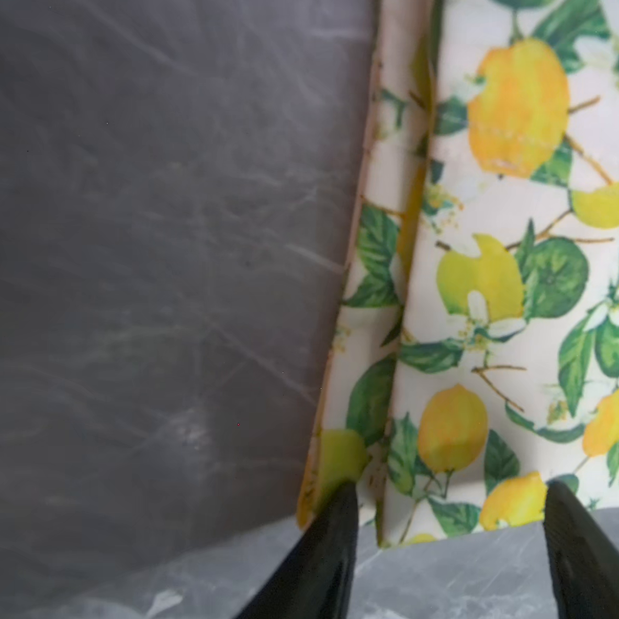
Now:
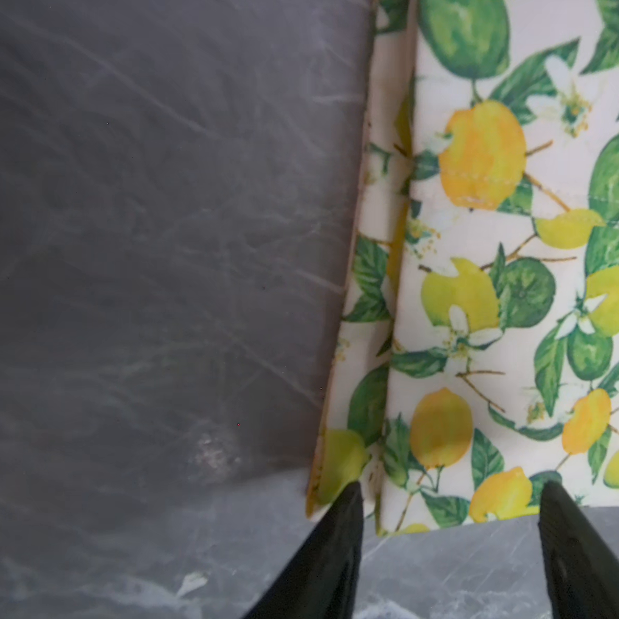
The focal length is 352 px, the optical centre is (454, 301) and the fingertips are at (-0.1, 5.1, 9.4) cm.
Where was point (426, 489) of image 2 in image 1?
[434, 495]
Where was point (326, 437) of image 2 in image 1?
[321, 438]
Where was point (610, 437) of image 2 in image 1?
out of view
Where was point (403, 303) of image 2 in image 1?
[415, 285]
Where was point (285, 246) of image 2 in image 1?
[275, 215]
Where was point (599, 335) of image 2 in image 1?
out of view
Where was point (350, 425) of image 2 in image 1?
[348, 424]
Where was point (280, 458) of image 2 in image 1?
[268, 461]
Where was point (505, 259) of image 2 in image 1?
[534, 238]
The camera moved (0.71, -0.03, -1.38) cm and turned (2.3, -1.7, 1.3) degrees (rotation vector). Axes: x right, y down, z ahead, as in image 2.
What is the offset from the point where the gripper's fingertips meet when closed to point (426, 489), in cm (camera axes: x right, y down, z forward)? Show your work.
Match in image 1: (434, 495)
Lens distortion: small
Without the rotation = (434, 495) rotated by (-2.3, 1.7, -1.3) degrees = (449, 514)
Shift in y = 514 - 489 = 25 px
Pixels from centre = 514 - 301 = 213 px
Depth = (focal length * move down - pixels from centre * move ahead) / shift = (352 * (-0.03) - 213 * (-1.38)) / 25 = (-10.56 - (-293.94)) / 25 = 283.38 / 25 = 11.3 cm
Right of the camera ≈ -0.9 cm
Down from the camera ≈ 5.6 cm
From the fingertips = (right, down, depth) - fingertips = (-0.9, 5.6, 11.3) - (-0.1, 5.1, 9.4) = (-0.8, 0.5, 1.9) cm
Is that point where the fingertips would close? maybe
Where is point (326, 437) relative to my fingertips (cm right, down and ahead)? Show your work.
Match in image 1: (321, 438)
Lens distortion: small
Without the rotation = (321, 438) rotated by (-2.3, 1.7, -1.3) degrees = (334, 456)
Shift in y = 456 - 437 = 19 px
Pixels from centre = 456 - 301 = 155 px
Depth = (focal length * move down - pixels from centre * move ahead) / shift = (352 * (-0.03) - 155 * (-1.38)) / 19 = (-10.56 - (-213.9)) / 19 = 203.34 / 19 = 10.7 cm
Right of the camera ≈ -3.9 cm
Down from the camera ≈ 3.9 cm
From the fingertips = (right, down, depth) - fingertips = (-3.9, 3.9, 10.7) - (-0.1, 5.1, 9.4) = (-3.8, -1.2, 1.3) cm
Is that point where the fingertips would close? no
